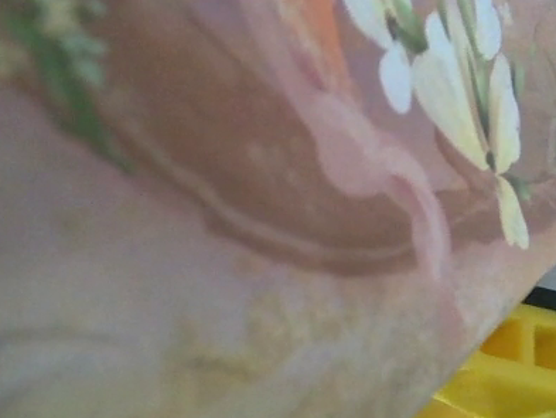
**What's the range from the camera to the spot at pixel (436, 199)? (in millimetres) Answer in a sentence.**
That's 69 millimetres.

**What is the depth value of the spot at pixel (378, 159)? (in millimetres) Answer in a sentence.**
It's about 62 millimetres away.

**Please identify which of the spot at pixel (214, 360) and the spot at pixel (531, 379) is nearest the camera. Answer in a sentence.**
It looks like the spot at pixel (214, 360) is nearer.

**Depth reading at the spot at pixel (453, 255)? (in millimetres) Tell me briefly.**
Maybe 70 millimetres.

**For this image, determine the depth of the spot at pixel (347, 44). (in millimetres) Tell me briefly.**
About 60 millimetres from the camera.

**How far into the scene is the spot at pixel (427, 102), counting from the camera? (in millimetres) Tell me briefly.**
Close to 69 millimetres.

**How far is the spot at pixel (436, 199) located from the spot at pixel (531, 379)? (in millimetres) Answer in a sentence.**
That's roughly 66 millimetres.

